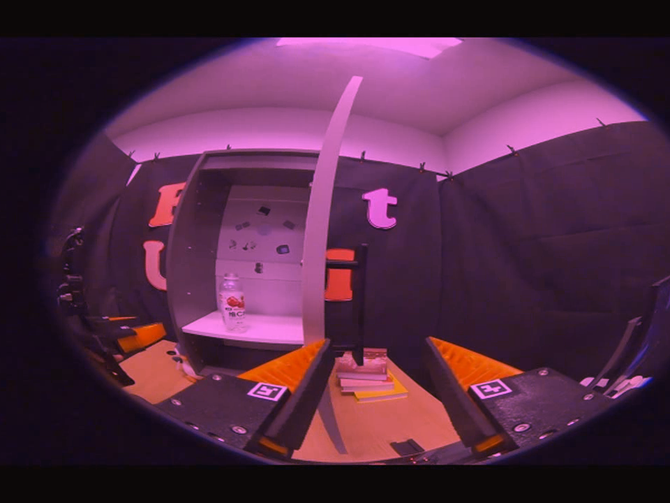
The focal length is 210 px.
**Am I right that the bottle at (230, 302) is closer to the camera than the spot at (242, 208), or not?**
Yep.

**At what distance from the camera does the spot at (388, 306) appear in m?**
0.985 metres.

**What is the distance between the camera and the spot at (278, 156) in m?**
0.546 metres.

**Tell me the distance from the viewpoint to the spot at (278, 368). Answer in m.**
0.101 metres.

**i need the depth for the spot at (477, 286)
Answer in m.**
0.828 metres.

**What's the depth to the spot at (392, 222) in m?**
1.065 metres.

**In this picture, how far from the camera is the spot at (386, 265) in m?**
1.019 metres.

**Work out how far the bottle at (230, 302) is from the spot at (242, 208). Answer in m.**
0.467 metres.

